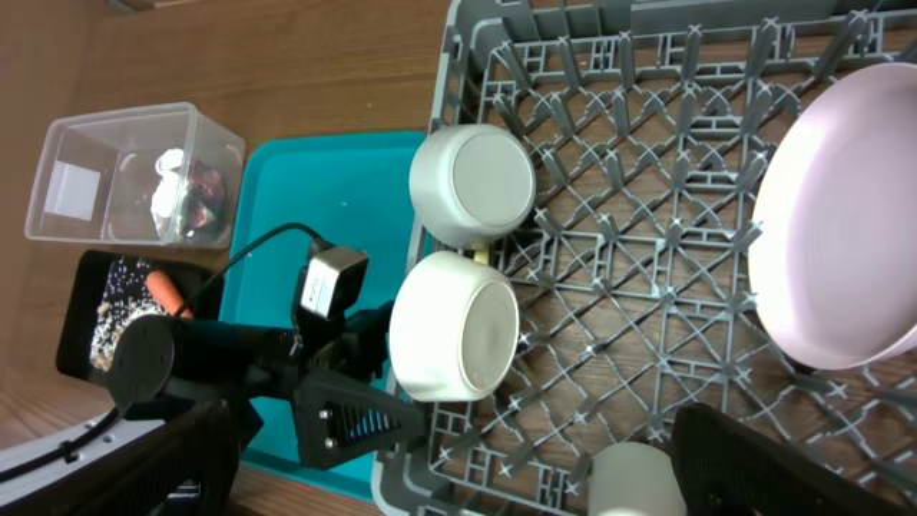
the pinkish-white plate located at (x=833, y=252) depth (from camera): 304mm.
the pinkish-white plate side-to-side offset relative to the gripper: 249mm right.
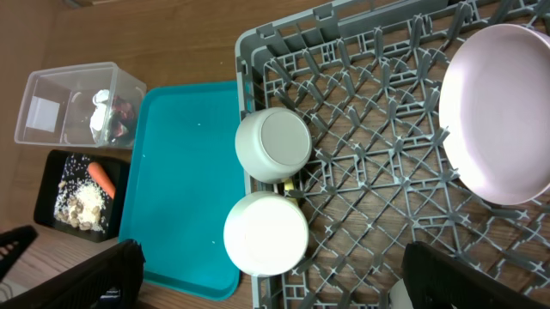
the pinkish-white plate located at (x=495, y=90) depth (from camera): 311mm.
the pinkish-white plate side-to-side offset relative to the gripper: 249mm right.
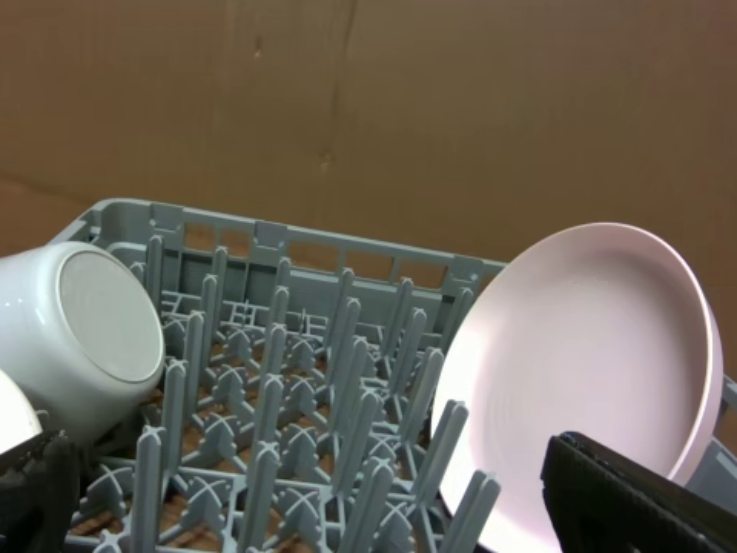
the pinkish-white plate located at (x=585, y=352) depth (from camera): 284mm.
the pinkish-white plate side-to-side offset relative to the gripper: 157mm right.
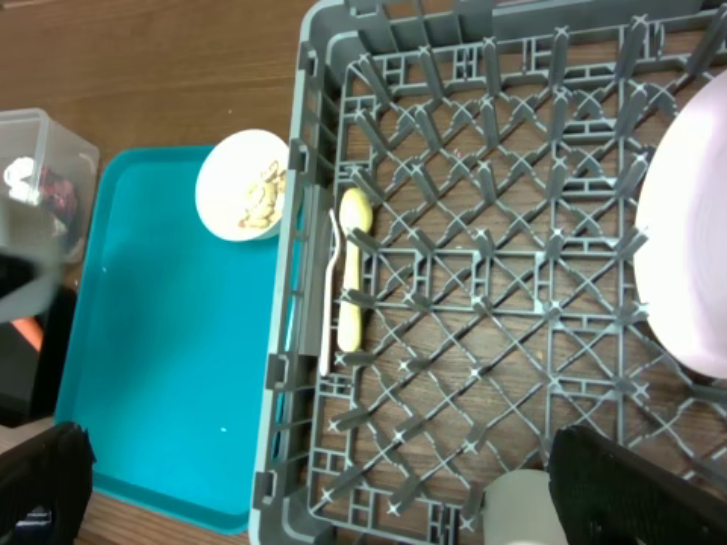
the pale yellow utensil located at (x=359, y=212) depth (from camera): 467mm.
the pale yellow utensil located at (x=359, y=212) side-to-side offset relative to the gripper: 35mm right.
